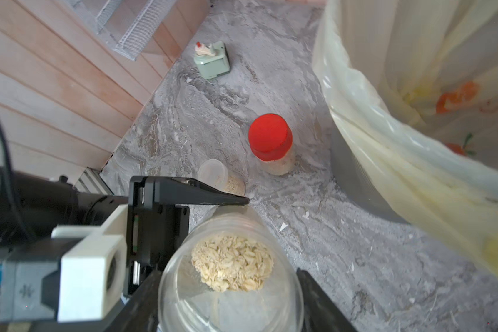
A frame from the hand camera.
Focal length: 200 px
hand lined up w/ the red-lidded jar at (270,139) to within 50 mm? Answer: no
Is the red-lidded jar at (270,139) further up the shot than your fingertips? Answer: Yes.
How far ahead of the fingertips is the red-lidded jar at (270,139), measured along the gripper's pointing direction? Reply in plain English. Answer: In the gripper's forward direction, the gap from the tips to the red-lidded jar at (270,139) measures 23.5 cm.
